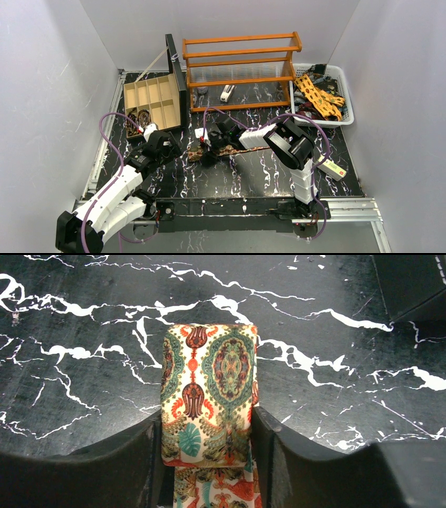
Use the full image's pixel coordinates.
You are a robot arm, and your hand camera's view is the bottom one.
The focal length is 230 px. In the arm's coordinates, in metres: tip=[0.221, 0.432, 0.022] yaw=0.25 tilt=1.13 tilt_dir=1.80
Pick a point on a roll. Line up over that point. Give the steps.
Roll: at (210, 394)
Spot straight below the gripper: (211, 411)
Gap right in the image ≈ 0.000 m
Gap up in the image ≈ 0.004 m
Image right, in the arm's axes = (cos(yaw), sin(yaw)) = (cos(0.25), sin(0.25)) = (0.969, 0.247)
Image up, in the arm's axes = (-sin(yaw), cos(yaw)) = (-0.247, 0.969)
Move = gap right × image right + gap up × image up = 0.000 × (0.969, 0.247) + 0.004 × (-0.247, 0.969) = (-0.001, 0.004) m
Target = tip + move = (0.221, 0.432) + (-0.001, 0.004) = (0.220, 0.436) m
Length of the move = √((-0.001)² + 0.004²) = 0.004 m
Lined up to begin with (within 0.02 m)? 0.004 < 0.02, so yes
